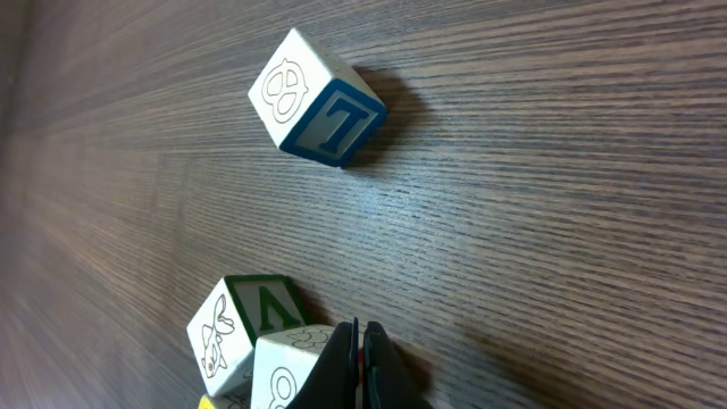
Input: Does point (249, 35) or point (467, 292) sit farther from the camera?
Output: Point (249, 35).
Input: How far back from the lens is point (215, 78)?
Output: 20.6cm.
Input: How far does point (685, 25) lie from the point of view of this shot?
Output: 8.3cm.
